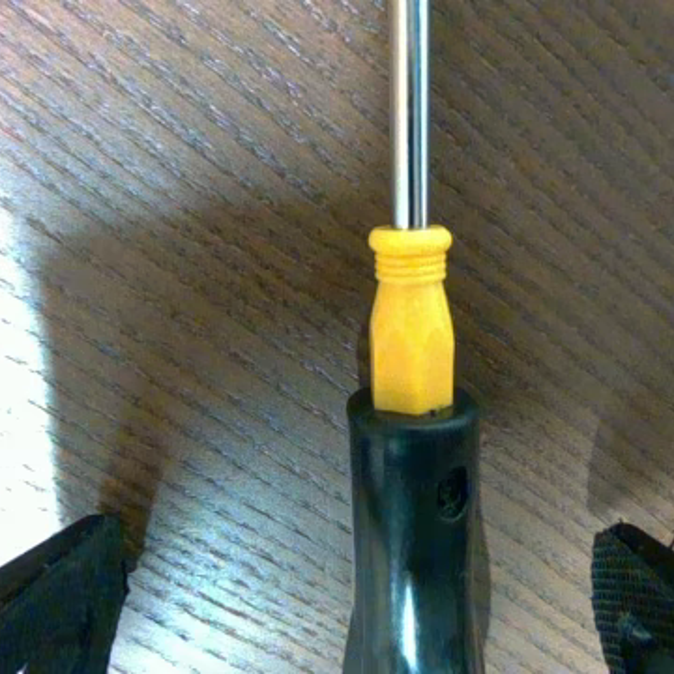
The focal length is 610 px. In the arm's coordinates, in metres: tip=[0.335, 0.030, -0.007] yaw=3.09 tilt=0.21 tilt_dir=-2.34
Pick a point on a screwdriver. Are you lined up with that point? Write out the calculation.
Screwdriver: at (410, 414)
Going straight down, the gripper lands at: (357, 553)
Error right in the picture: about 0.006 m
Error up in the picture: about 0.027 m
Picture right, in the arm's axes = (cos(yaw), sin(yaw)) = (cos(3.09), sin(3.09)) = (-0.999, 0.052)
Picture up, in the arm's axes = (-sin(yaw), cos(yaw)) = (-0.052, -0.999)
Move = error right * picture right + error up * picture up = 0.006 * (-0.999, 0.052) + 0.027 * (-0.052, -0.999) = (-0.007, -0.027) m
New position = tip + move = (0.335, 0.030) + (-0.007, -0.027) = (0.328, 0.003) m
Distance to move = sqrt((-0.007)^2 + (-0.027)^2) = 0.028 m
Lined up (within 0.02 m)? 0.028 >= 0.02, so no
